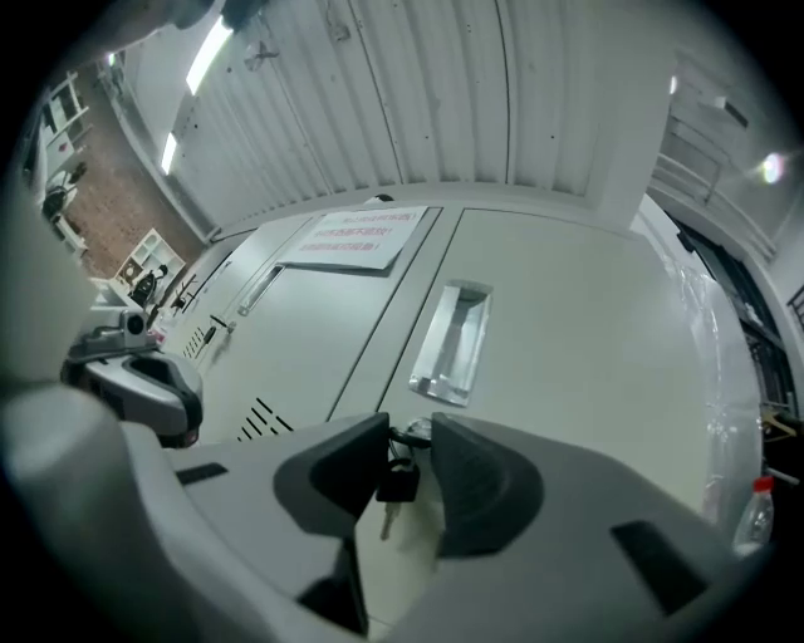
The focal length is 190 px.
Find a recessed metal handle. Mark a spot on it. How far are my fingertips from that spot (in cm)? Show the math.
Where the fingertips would meet: at (395, 409), depth ≈ 10.7 cm
Recessed metal handle: at (445, 369), depth ≈ 12.7 cm
Ahead = object depth − fingertip depth = 12.7 − 10.7 = 2.0 cm
Right of the fingertips ≈ 3.3 cm
Down from the fingertips ≈ -1.9 cm
Distance = √(ahead² + right² + down²) = √(2.0² + 3.3² + (-1.9)²) = 4.3 cm
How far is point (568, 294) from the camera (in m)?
0.14
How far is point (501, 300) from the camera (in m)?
0.15
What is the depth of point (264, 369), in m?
0.16
